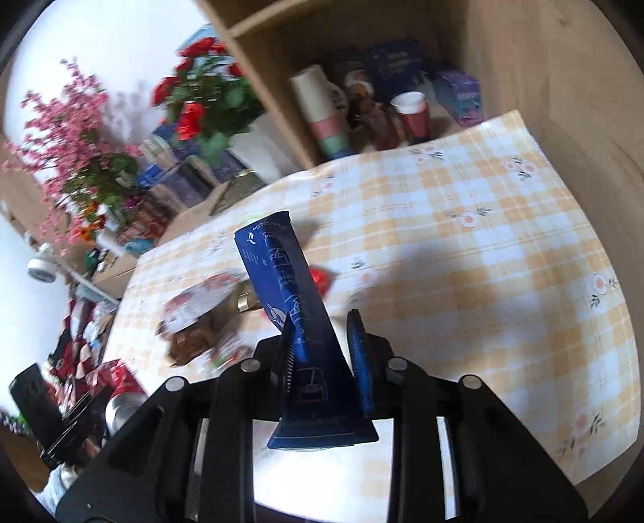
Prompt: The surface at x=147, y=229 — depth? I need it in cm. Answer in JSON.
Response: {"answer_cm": 80.1}

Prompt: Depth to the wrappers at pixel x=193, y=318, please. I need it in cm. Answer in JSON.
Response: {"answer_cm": 31.8}

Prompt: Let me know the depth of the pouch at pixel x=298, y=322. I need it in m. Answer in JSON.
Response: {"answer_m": 0.107}

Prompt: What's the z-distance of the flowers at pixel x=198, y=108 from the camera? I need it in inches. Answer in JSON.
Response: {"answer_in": 13.9}

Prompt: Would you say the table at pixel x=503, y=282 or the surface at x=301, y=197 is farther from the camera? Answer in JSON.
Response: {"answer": "surface at x=301, y=197"}

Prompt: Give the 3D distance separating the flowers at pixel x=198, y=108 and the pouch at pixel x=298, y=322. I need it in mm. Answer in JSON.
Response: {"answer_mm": 446}

